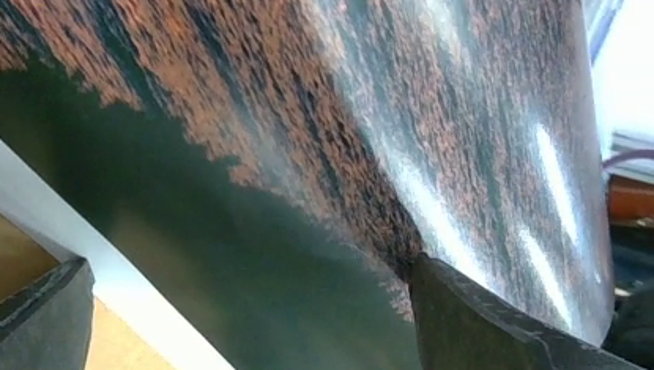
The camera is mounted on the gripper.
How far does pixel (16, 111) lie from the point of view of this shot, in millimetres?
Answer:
109
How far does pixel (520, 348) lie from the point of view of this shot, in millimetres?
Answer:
93
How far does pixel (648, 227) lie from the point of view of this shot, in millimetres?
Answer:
840
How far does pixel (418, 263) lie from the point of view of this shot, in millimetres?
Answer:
143
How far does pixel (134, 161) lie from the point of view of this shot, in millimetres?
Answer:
125
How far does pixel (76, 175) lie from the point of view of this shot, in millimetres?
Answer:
124
